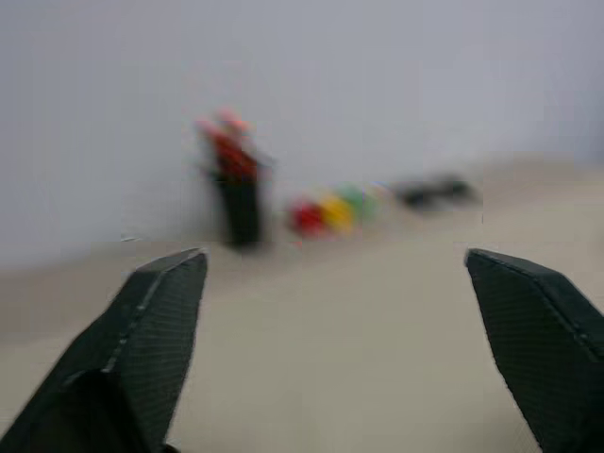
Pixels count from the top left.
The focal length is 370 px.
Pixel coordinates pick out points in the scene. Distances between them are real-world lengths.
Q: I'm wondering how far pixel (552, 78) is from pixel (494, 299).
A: 1.008 m
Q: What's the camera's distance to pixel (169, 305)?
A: 0.074 m
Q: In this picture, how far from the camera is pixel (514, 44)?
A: 0.792 m
